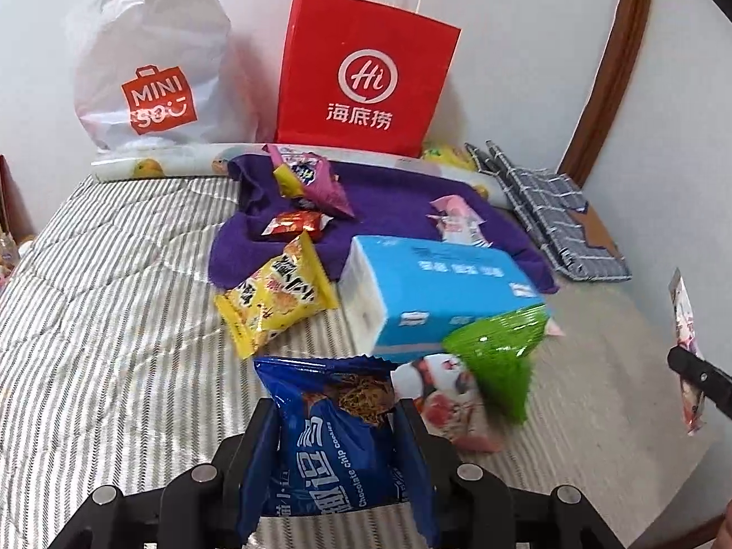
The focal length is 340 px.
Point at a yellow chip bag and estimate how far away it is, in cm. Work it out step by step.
Position in the image: (290, 289)
Edge pixels: (226, 322), (322, 268)
Size in the image = √((322 − 226)² + (322 − 268)²) = 110 px
Physical size ≈ 8.1 cm
Depth = focal length × physical size ÷ size in the image = 340 × 8.1 ÷ 110 = 25.0 cm
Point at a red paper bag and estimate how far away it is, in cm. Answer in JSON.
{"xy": [364, 67], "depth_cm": 38.0}
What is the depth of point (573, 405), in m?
0.250
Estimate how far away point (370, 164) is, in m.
0.433
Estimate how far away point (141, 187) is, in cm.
36.5
